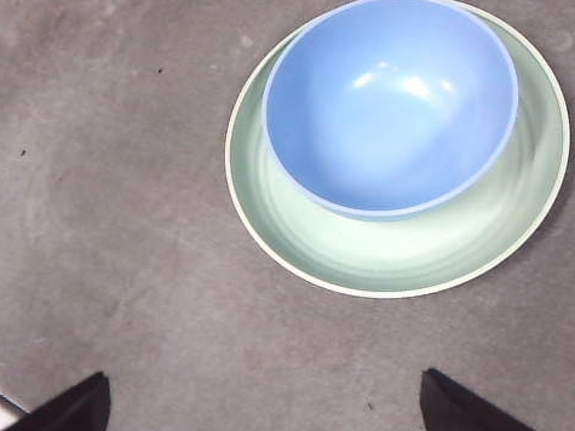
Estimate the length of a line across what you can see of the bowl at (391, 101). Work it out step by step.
Physical span ≈ 13.4 cm
Edges: (304, 191), (477, 17)
Span in pixels = √((477 - 304)² + (191 - 17)²) = 245 px
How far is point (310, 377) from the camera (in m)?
0.322
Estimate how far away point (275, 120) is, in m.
0.329
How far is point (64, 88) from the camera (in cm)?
42.6
